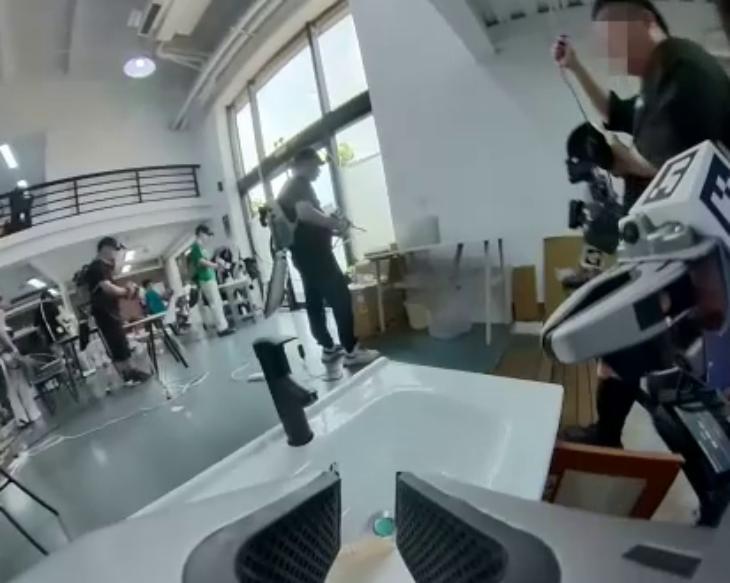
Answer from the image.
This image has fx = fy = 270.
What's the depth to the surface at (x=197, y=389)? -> ~1.89 m
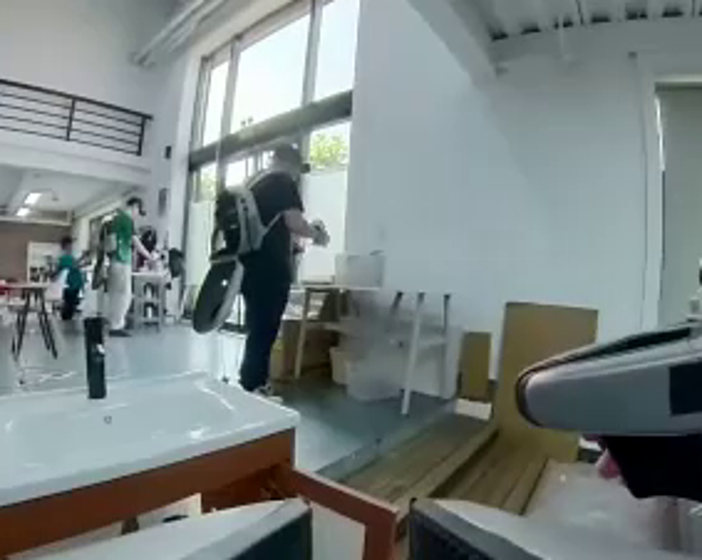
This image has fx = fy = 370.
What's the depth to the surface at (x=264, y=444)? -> ~0.66 m
